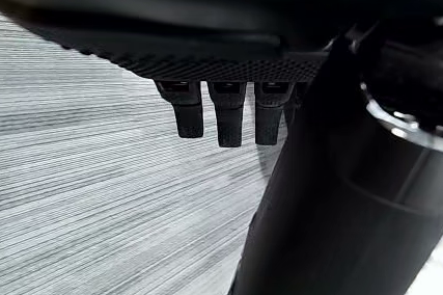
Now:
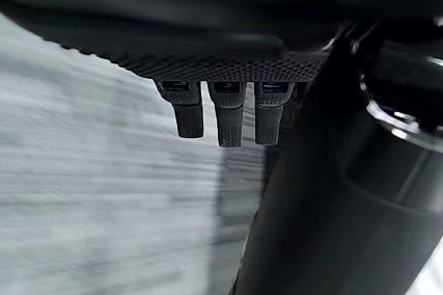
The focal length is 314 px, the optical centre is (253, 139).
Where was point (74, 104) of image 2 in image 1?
[173, 123]
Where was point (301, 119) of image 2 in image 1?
on the gripper
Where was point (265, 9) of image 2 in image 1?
on the gripper
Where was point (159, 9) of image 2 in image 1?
on the gripper
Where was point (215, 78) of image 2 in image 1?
on the gripper
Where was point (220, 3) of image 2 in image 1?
on the gripper
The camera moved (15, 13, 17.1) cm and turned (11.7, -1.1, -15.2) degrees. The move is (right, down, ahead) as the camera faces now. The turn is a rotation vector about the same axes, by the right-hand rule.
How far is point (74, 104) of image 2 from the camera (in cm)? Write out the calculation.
In image 1: (173, 123)
Lens distortion: small
Without the rotation = (173, 123) rotated by (-11.7, 1.1, 15.2) degrees = (178, 167)
Shift in x = 178 - 74 = 104 px
Pixels from centre = 178 - 253 = -75 px
Depth = (focal length × move right - pixels from centre × move ahead) / shift = (314 × 15 - (-75) × 17.1) / 104 = (4710 - (-1282.5)) / 104 = 5992.5 / 104 = 57.6 cm
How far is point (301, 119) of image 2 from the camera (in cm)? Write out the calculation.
In image 1: it moves with the camera, so can't triangulate
Depth ≈ 6.1 cm
